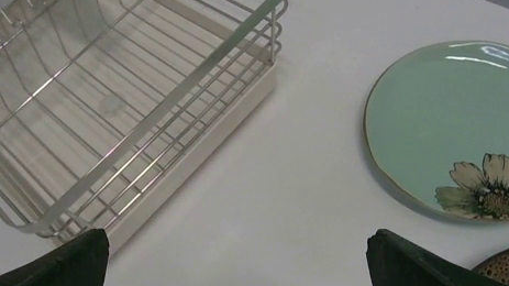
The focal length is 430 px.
Measuring sideways from the rack at pixel 77,88, which edge of the frame, left or right, could a ruler reach in the shortest distance? Answer: left
Would the centre of the photo get closer to the pale mint-green round plate at pixel 477,127 if the pale mint-green round plate at pixel 477,127 were nudged slightly leftward? Answer: yes
Rotating the image by a full turn, which half holds the rack at pixel 77,88, left or right? Answer: left
